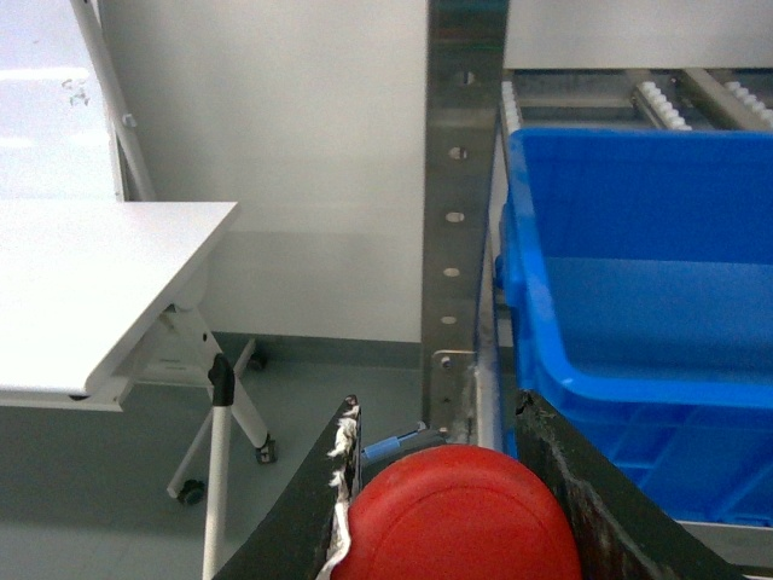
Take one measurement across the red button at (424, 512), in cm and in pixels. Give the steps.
True span ≈ 3.2 cm
Opposite edges: (349, 512), (562, 512)
Apparent span = 562 - 349 = 213 px
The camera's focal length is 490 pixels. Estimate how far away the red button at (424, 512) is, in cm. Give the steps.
Distance = focal length * true span / apparent span = 490 * 3.2 / 213 = 7.4 cm
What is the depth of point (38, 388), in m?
0.566
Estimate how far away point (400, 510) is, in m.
0.069
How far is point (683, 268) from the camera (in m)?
0.573
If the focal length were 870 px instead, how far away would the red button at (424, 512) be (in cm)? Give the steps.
Distance = focal length * true span / apparent span = 870 * 3.2 / 213 = 13.1 cm
